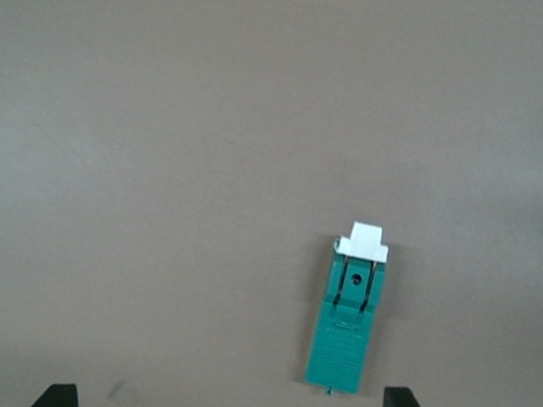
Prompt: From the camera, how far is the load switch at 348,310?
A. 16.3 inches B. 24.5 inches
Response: A

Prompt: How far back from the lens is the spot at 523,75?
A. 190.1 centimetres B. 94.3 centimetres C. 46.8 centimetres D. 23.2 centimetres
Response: C

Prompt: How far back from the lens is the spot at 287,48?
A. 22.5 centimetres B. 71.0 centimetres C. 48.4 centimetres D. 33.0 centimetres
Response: C

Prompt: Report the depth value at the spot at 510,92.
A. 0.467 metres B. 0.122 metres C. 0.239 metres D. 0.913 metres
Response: A

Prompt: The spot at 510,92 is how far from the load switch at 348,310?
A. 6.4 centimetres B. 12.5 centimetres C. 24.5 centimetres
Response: C

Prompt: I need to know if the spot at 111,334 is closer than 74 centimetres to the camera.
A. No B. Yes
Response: B

